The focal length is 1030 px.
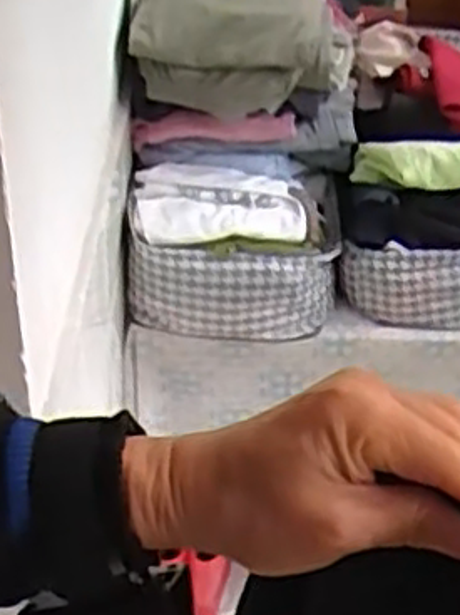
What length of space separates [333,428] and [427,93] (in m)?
1.191

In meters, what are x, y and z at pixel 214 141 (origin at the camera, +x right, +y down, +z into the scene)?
(-0.019, -0.231, 1.451)

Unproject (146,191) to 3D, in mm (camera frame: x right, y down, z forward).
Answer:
(-113, -158, 1429)

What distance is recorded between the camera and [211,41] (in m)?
1.319

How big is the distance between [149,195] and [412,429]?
1.082 metres

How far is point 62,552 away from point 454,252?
1.140 metres

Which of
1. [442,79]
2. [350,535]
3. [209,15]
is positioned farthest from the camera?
[442,79]

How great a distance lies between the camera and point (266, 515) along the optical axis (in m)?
0.379

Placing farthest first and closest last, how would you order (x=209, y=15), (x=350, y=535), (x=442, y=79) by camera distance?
(x=442, y=79) → (x=209, y=15) → (x=350, y=535)

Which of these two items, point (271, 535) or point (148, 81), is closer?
point (271, 535)

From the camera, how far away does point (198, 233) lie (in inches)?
54.20

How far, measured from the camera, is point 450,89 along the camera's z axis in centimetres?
145.4

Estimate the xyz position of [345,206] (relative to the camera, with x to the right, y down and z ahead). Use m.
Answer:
(0.168, -0.145, 1.485)

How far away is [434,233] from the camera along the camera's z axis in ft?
4.785

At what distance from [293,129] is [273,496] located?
1.134m

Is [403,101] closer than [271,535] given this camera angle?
No

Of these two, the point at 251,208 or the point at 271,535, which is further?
the point at 251,208

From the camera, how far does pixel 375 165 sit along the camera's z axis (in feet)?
4.755

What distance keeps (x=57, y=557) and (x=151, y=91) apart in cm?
105.4

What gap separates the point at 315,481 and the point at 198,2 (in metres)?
1.040

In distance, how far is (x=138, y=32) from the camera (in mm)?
1353

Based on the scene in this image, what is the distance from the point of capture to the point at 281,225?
1386mm

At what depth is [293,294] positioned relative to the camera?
4.692 feet
